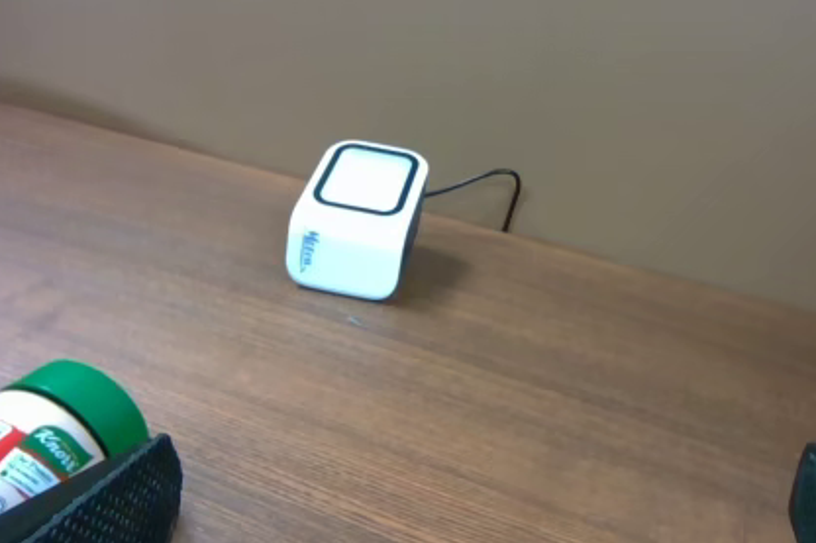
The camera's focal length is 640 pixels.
The jar seen at (57, 424) sideways from the fingers: how far in cm? left by 17
You're trying to reach the white barcode scanner seen at (359, 204). Move left or right? left
